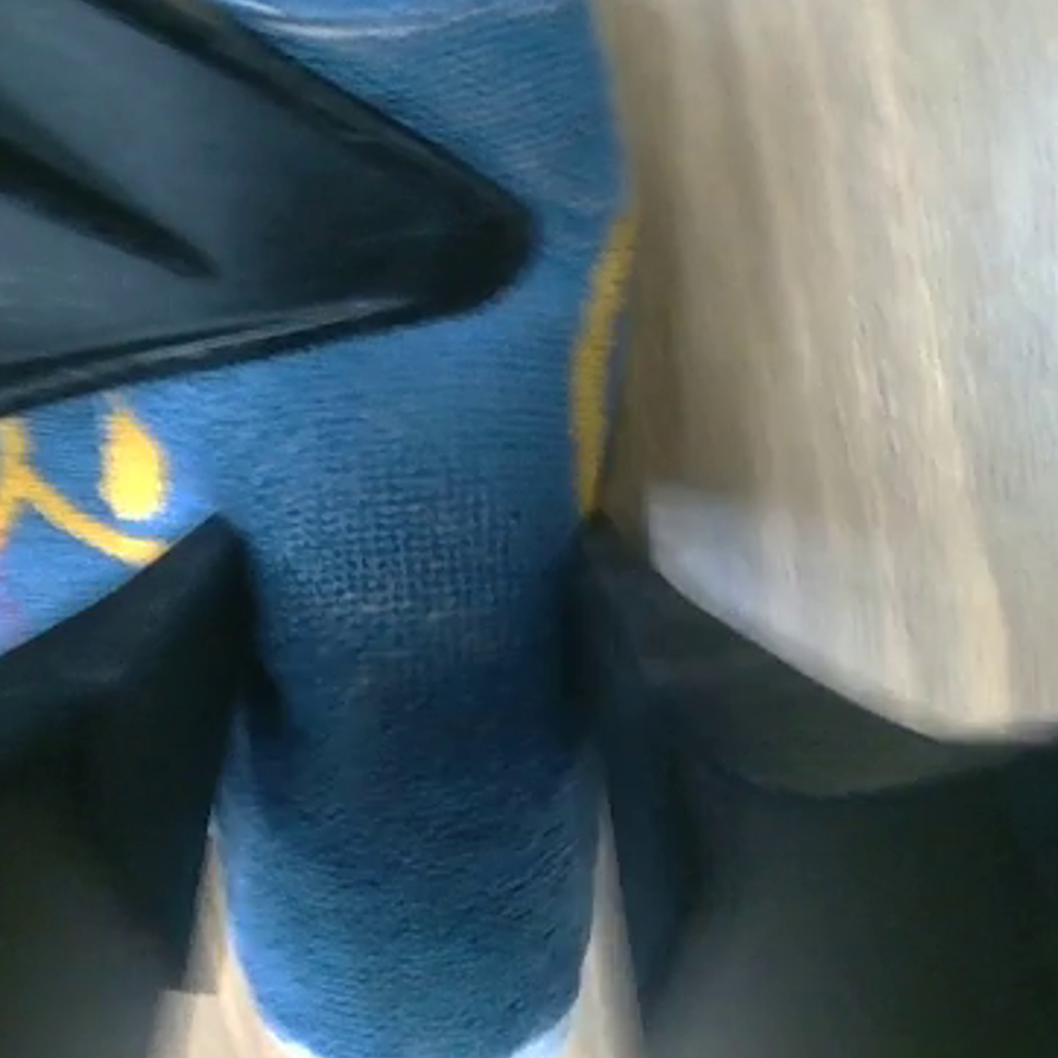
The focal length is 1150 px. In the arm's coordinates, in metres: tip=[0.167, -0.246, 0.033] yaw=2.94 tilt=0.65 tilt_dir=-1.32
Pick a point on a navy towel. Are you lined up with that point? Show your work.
Navy towel: pixel (407, 650)
Where the gripper would land, going straight down: (413, 523)
Error right in the image ≈ 0.009 m
Error up in the image ≈ -0.003 m
Image right, in the arm's axes = (cos(yaw), sin(yaw)) = (cos(2.94), sin(2.94)) = (-0.980, 0.200)
Image up, in the arm's axes = (-sin(yaw), cos(yaw)) = (-0.200, -0.980)
Move = error right × image right + error up × image up = 0.009 × (-0.980, 0.200) + (-0.003) × (-0.200, -0.980) = (-0.008, 0.005) m
Target = tip + move = (0.167, -0.246) + (-0.008, 0.005) = (0.159, -0.241) m
Distance to move = √((-0.008)² + 0.005²) = 0.009 m
Lined up (within 0.02 m)? 0.009 < 0.02, so yes
